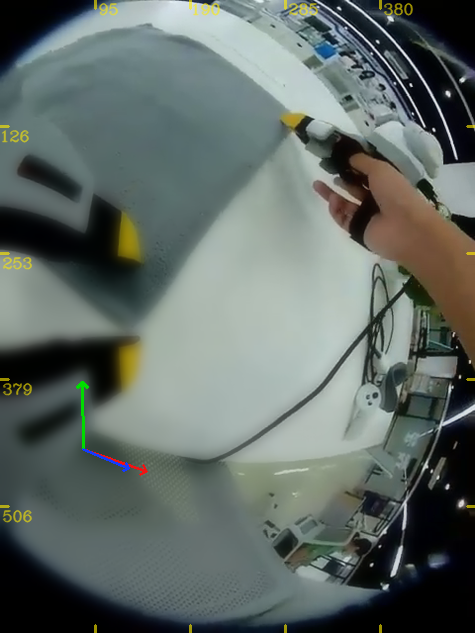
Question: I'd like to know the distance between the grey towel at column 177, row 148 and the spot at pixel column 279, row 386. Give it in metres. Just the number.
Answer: 0.252

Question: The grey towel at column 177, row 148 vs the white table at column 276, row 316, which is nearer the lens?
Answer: grey towel

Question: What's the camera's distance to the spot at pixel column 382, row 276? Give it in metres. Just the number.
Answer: 0.471

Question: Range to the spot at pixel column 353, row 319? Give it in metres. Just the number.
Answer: 0.332

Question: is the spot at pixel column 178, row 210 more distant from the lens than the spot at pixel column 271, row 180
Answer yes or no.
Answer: No

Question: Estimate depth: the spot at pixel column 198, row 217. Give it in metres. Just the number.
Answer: 0.151

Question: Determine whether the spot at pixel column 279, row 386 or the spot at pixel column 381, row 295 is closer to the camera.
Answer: spot at pixel column 279, row 386

